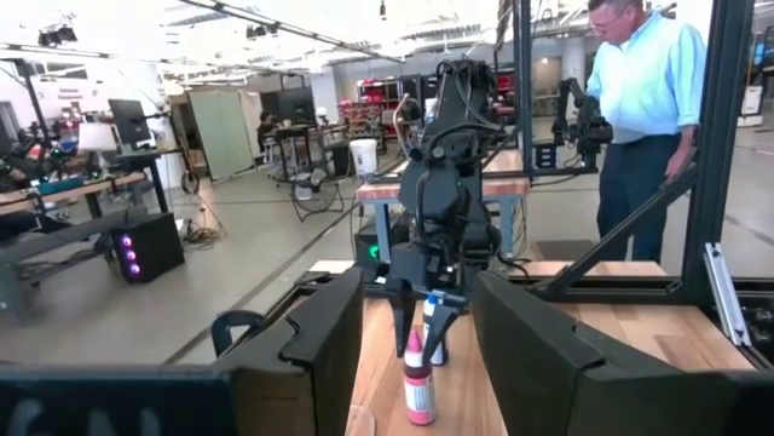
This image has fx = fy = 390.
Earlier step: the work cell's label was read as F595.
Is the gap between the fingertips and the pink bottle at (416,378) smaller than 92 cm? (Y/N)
Y
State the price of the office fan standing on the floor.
Can't tell from the photo
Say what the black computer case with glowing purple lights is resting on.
The black computer case is on the grey floor.
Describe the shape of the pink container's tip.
Tapered, like a cone
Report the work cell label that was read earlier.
F595
